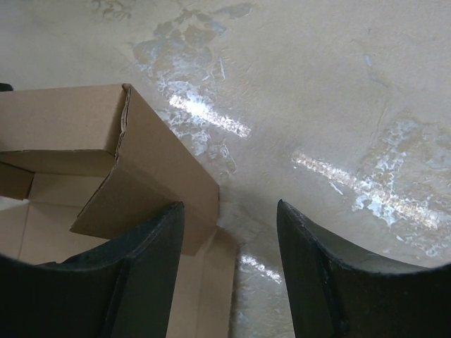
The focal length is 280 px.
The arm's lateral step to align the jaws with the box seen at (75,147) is 0.059 m to the left.
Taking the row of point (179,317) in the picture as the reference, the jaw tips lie above it.
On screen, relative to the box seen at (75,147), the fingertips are lower.
